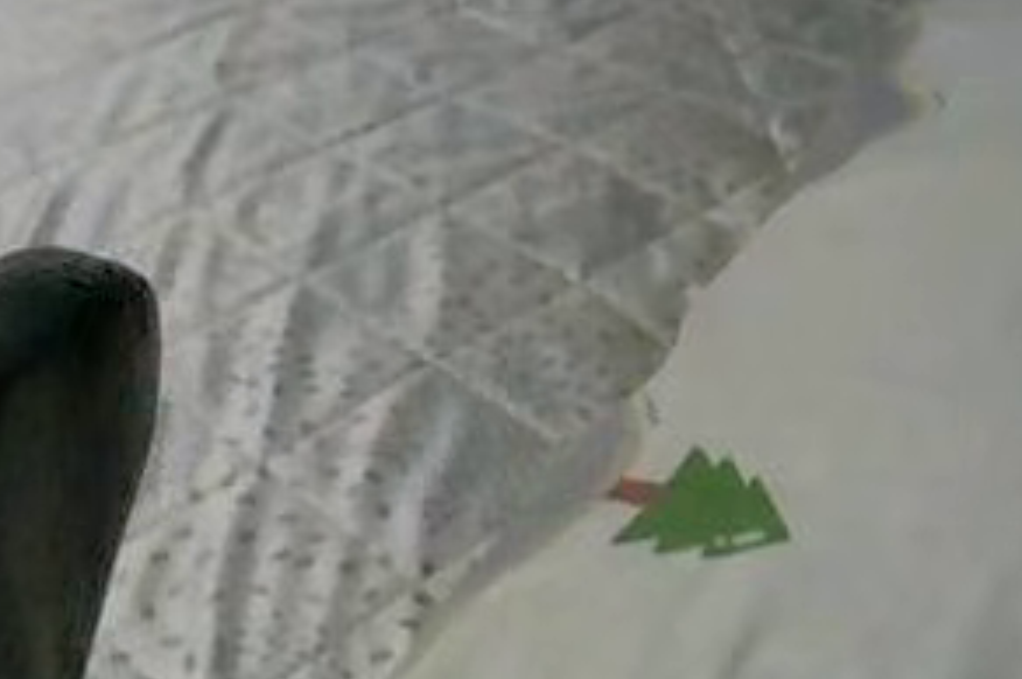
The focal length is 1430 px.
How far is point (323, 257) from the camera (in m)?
0.735
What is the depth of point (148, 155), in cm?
82.3
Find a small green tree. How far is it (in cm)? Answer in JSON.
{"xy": [705, 509], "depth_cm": 40.4}
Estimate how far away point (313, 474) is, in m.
0.604
